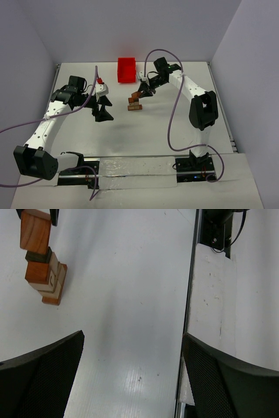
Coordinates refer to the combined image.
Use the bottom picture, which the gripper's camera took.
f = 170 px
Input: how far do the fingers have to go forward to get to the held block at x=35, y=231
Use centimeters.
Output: The held block at x=35, y=231 is 12.4cm ahead.
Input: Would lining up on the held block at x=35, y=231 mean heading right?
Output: No
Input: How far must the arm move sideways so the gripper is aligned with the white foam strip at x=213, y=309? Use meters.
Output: It comes to 0.194m right.
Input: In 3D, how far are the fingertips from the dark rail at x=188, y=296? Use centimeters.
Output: Distance is 31.8cm.
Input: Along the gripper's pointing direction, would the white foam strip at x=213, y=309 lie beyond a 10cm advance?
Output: Yes
